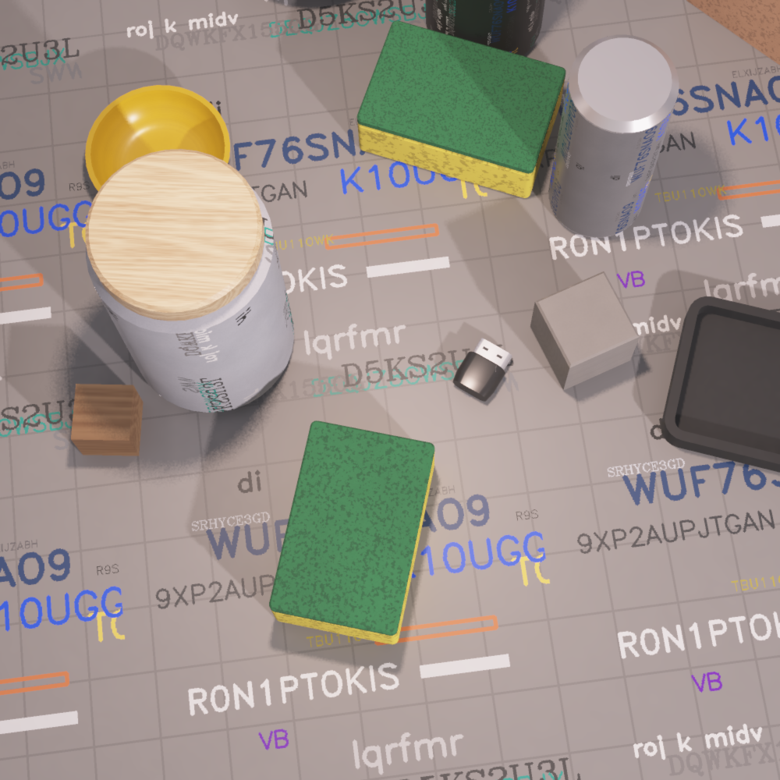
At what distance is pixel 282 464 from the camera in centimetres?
83.4

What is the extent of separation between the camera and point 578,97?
0.750 m

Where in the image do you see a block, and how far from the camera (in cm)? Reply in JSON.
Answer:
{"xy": [583, 330], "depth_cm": 81.1}

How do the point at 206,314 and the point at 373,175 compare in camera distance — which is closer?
the point at 206,314

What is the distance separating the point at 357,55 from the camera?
90.8 centimetres

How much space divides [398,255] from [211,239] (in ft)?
0.592

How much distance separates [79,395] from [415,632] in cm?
21.4

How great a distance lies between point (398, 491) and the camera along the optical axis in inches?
31.16

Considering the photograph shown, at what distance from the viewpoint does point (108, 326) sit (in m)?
0.860

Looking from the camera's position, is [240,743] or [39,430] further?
[39,430]

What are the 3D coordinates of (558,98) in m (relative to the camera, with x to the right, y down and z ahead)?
(0.093, -0.161, 0.863)

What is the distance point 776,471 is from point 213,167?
1.107ft

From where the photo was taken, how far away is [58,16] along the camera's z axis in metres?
0.920

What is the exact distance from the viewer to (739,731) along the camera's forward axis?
0.787 meters

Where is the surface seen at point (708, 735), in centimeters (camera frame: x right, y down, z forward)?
(16.0, 17.3, 78.7)

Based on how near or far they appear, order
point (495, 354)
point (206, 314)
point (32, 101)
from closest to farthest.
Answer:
point (206, 314), point (495, 354), point (32, 101)

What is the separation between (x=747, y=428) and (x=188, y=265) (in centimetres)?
31.7

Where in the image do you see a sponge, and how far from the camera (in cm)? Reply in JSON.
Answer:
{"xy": [353, 532], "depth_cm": 78.6}

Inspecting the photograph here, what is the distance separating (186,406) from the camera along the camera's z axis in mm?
834
